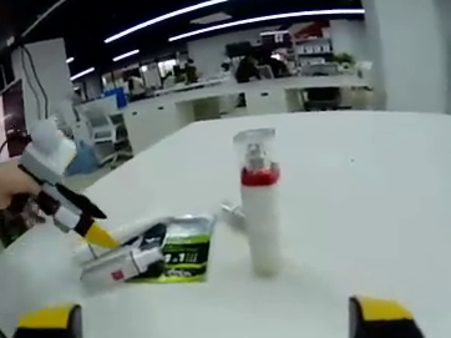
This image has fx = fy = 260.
1. With the gripper opened to 5 cm, will the white bottle at column 259, row 171 fit between the fingers?
A: No
B: Yes
B
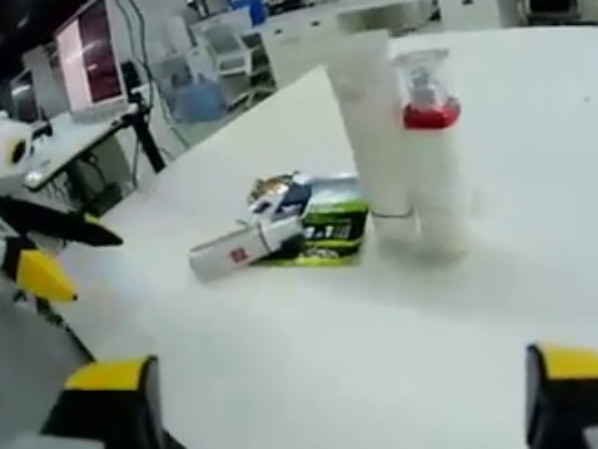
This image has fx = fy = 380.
2. With the gripper opened to 2.2 cm, will the small bottle at column 431, row 114 fit between the fingers?
A: No
B: Yes
A
